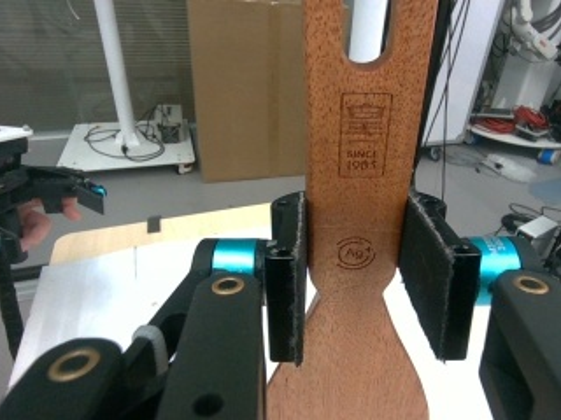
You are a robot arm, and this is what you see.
(1) the depth at point column 184, row 212? Give it in centimetres. Reply in plain English.
Solution: Depth: 184.2 centimetres.
(2) please estimate depth for point column 6, row 84
Give it in centimetres. Reply in plain English.
Solution: 232.8 centimetres or so.
(3) Find the distance between point column 365, row 182 and point column 13, row 86. Give it in centimetres. Reply in plain English.
Solution: Around 282.7 centimetres, point to point.
(4) How far from point column 53, row 191 is point column 6, row 84? Give it in centimetres. Reply in plain English.
Solution: Close to 239.5 centimetres.
(5) So how far away from us is point column 346, row 188 in this picture? Give it in centimetres. Reply in plain English.
Solution: Depth: 9.0 centimetres.
(6) Which is more close to camera, point column 13, row 86 or point column 92, row 193? Reply in plain English.
Solution: Point column 92, row 193 is closer.
